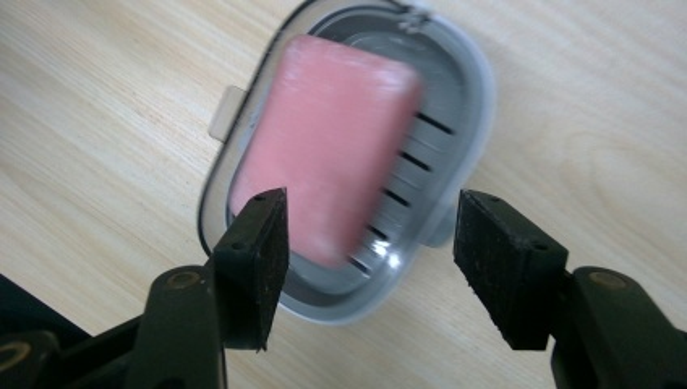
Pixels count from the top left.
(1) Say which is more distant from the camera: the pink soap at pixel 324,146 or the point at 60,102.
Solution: Of the pink soap at pixel 324,146 and the point at 60,102, the one sitting further away is the point at 60,102.
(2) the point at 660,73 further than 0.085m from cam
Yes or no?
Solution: Yes
